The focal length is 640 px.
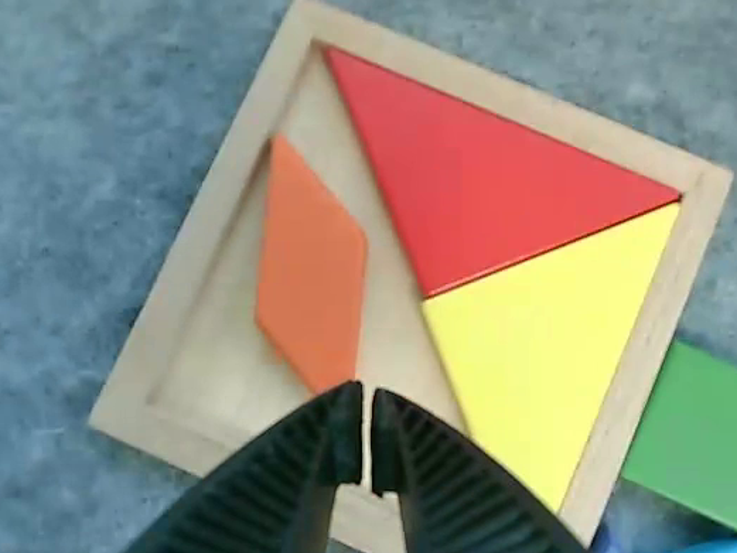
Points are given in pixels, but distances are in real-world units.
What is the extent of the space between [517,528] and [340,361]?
0.078 m

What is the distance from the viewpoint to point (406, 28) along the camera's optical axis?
0.175 meters

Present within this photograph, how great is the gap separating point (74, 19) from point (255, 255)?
0.272 feet

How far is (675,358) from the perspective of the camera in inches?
5.90

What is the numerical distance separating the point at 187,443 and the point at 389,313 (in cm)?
5.8

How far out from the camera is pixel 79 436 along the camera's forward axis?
16.6 cm

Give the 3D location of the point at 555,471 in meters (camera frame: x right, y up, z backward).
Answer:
(0.044, -0.046, -0.149)

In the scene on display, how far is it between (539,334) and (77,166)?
0.128m

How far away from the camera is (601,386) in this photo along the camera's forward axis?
5.92 inches

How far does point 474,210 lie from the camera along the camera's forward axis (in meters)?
0.156

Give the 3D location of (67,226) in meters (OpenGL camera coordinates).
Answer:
(-0.078, 0.013, -0.173)

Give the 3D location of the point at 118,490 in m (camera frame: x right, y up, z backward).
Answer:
(-0.062, -0.053, -0.164)

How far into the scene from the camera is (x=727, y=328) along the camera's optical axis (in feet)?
0.521

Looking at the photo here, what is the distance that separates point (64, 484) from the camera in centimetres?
16.5

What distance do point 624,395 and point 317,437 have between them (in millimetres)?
83

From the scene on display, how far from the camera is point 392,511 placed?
15.1cm

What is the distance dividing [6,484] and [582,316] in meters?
0.149

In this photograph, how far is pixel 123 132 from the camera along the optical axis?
0.175 m
